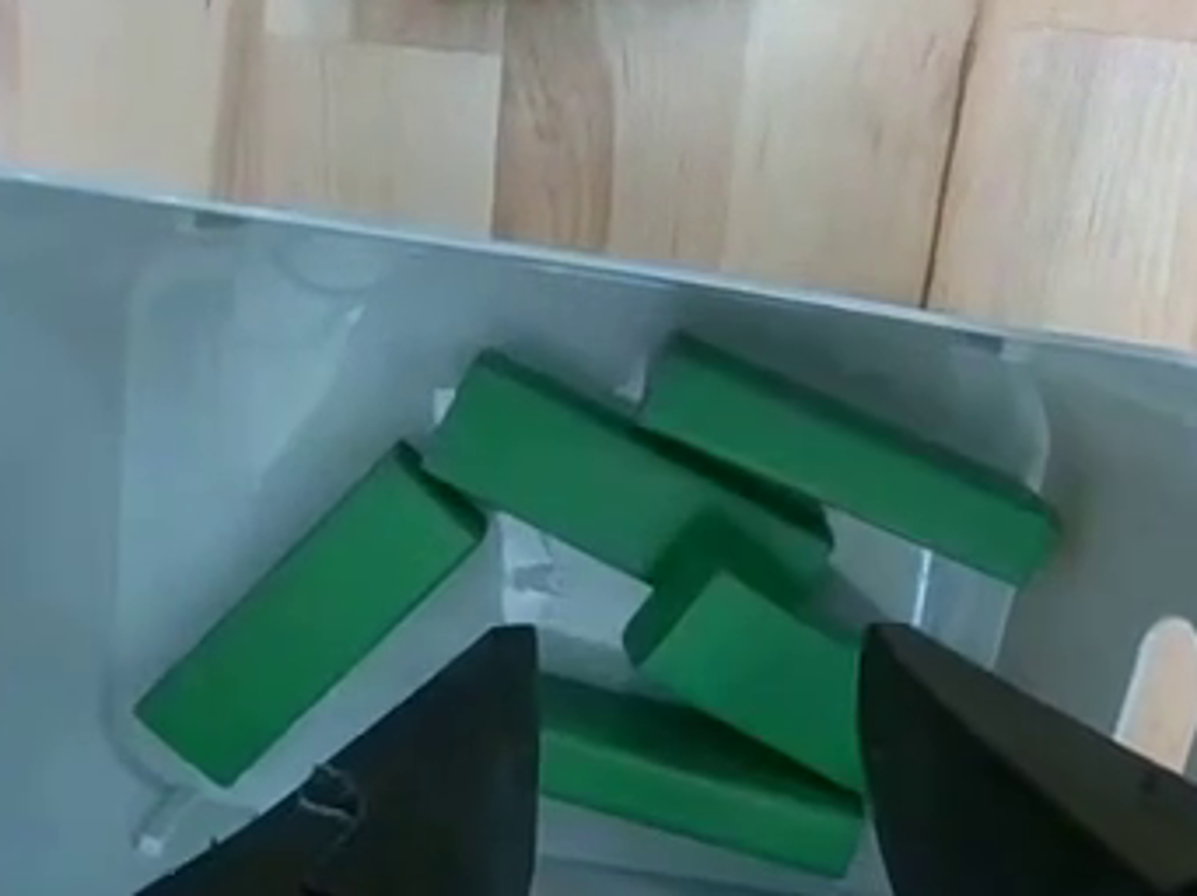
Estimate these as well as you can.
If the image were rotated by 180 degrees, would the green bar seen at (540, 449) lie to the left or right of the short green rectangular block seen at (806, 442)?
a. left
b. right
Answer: b
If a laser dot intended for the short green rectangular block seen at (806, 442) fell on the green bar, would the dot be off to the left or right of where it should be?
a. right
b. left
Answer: b
